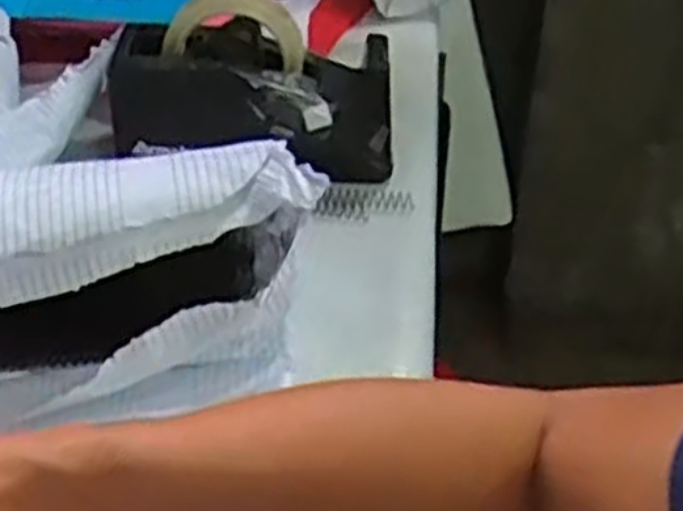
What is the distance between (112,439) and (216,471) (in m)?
0.035

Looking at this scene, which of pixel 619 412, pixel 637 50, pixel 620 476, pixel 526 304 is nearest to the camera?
pixel 620 476

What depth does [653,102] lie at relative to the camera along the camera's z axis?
4.262 ft

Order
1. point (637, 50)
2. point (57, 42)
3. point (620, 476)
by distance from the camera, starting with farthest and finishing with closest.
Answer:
point (637, 50) > point (57, 42) > point (620, 476)

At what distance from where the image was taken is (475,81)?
4.006ft

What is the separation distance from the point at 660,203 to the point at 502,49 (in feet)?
1.176

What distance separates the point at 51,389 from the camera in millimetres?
568

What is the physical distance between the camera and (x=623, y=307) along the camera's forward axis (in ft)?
4.867

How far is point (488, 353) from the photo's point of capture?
150.4 cm

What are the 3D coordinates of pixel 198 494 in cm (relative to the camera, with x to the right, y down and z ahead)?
(-4.5, 7.5, 32.2)

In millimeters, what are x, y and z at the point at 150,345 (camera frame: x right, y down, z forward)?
(-104, 49, 557)

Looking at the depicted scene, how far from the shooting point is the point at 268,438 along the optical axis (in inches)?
13.25

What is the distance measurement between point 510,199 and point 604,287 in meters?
0.211

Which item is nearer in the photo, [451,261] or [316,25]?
[316,25]

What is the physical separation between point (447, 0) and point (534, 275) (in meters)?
0.565

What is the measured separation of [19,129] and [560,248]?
93.6 cm

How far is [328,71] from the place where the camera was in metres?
0.748

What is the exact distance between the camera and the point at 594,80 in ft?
4.167

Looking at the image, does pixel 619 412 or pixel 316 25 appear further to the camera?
pixel 316 25

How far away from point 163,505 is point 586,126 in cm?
109.6

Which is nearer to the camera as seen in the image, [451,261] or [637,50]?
[637,50]

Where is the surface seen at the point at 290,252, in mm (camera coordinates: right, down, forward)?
(-28, -2, 570)

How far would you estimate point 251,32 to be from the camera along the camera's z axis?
0.733m
